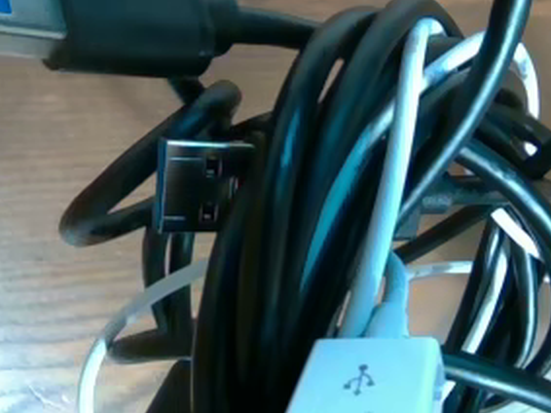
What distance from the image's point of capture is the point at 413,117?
0.111 metres

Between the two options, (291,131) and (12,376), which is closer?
(291,131)

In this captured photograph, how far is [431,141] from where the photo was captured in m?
0.117

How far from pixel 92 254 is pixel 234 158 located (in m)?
0.190

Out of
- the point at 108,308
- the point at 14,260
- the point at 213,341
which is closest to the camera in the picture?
the point at 213,341

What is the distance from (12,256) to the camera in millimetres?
269

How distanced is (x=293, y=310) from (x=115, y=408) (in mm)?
225

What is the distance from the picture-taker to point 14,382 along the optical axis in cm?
27.4

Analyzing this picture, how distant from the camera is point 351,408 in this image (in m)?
0.076

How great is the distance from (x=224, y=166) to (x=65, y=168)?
18.3 cm

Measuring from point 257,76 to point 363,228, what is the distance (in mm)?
226

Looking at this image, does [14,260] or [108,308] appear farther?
[108,308]

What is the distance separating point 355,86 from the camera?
0.109 meters

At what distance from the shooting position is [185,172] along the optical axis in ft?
0.377

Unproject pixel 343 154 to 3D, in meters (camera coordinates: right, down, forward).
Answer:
(0.011, -0.009, 0.107)

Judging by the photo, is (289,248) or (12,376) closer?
(289,248)

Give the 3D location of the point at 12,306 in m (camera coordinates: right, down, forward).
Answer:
(-0.113, 0.043, 0.271)

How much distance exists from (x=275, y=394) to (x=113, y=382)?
21.6 cm

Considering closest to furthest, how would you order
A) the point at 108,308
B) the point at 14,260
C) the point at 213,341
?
1. the point at 213,341
2. the point at 14,260
3. the point at 108,308

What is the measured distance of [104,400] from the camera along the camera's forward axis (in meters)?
0.296

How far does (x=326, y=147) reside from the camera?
106 mm

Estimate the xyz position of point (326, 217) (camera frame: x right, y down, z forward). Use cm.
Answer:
(0.8, 0.2, 10.6)
